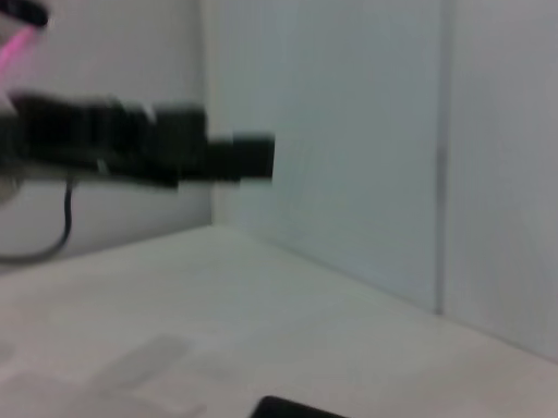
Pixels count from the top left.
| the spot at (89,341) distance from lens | 20.7 inches |
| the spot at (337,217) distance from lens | 25.5 inches |
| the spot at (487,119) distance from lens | 19.7 inches |
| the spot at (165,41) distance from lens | 31.5 inches |
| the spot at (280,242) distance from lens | 28.5 inches |
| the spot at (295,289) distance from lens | 24.1 inches |
